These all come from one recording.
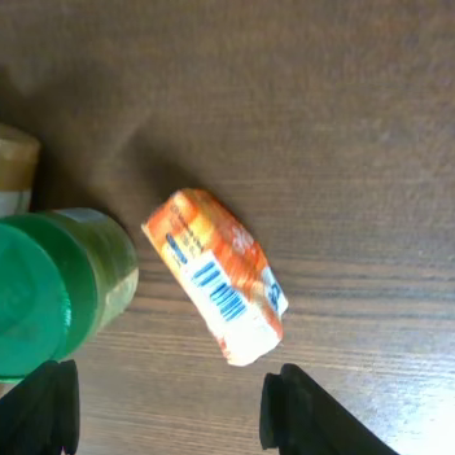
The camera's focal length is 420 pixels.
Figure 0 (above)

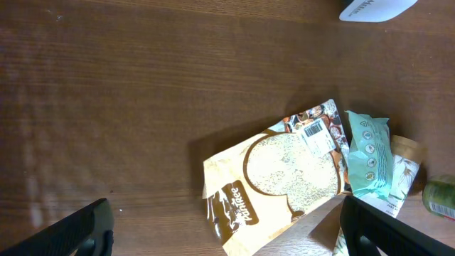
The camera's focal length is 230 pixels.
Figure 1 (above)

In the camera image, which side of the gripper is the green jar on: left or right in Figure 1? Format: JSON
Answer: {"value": "right"}
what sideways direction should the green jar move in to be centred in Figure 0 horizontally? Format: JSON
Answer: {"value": "right"}
